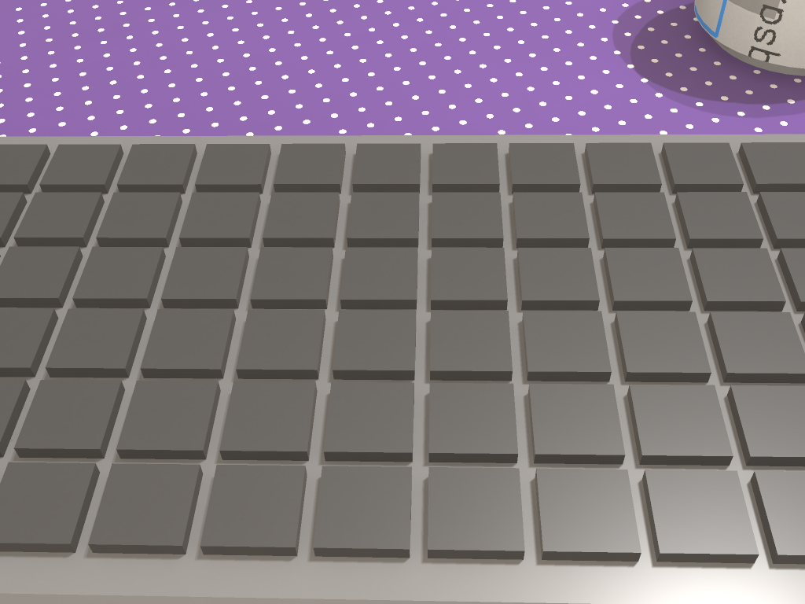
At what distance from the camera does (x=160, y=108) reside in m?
0.269

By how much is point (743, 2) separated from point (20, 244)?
8.17 inches

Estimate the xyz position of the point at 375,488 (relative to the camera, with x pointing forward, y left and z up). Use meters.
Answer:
(0.158, 0.005, -0.033)

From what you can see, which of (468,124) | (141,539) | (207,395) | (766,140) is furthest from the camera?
(468,124)

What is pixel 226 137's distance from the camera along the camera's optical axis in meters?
0.235

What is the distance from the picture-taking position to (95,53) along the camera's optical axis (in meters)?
0.292

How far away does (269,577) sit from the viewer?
0.150 metres

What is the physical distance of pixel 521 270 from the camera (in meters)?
0.194

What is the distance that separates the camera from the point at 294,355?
0.587ft

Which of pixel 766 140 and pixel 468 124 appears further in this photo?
pixel 468 124

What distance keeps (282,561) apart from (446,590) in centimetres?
2.8

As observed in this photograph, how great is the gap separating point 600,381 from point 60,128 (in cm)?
17.6

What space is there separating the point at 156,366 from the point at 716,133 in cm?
16.7

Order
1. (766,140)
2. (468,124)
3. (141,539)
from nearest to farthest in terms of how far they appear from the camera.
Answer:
(141,539)
(766,140)
(468,124)

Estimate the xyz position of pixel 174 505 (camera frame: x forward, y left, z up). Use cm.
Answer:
(15.6, 4.0, -3.5)

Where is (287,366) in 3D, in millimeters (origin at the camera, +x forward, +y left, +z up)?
(177, 23, -13)

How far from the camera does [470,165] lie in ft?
0.719

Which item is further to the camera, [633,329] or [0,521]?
[633,329]

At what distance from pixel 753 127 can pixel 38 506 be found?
0.208 meters

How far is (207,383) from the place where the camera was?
0.573ft

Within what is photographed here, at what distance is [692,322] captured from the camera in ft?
0.598

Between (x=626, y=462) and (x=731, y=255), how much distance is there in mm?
59
